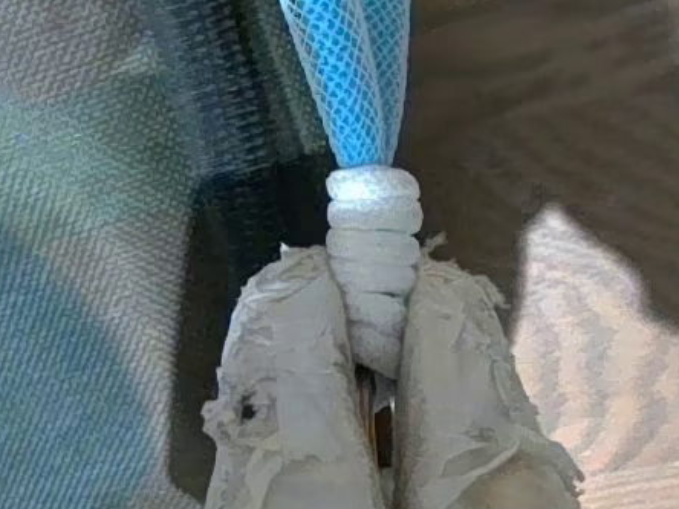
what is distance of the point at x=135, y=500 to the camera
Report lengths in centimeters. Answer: The depth is 14.9 centimeters.
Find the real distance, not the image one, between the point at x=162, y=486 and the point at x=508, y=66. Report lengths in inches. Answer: Best guess: 7.8 inches.
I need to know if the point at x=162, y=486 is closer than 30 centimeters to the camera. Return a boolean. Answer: true
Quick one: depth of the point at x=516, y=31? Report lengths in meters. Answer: The depth is 0.302 meters.
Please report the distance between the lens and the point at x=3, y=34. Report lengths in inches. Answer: About 4.8 inches from the camera.
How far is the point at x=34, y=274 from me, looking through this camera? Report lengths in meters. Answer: Depth: 0.135 meters.
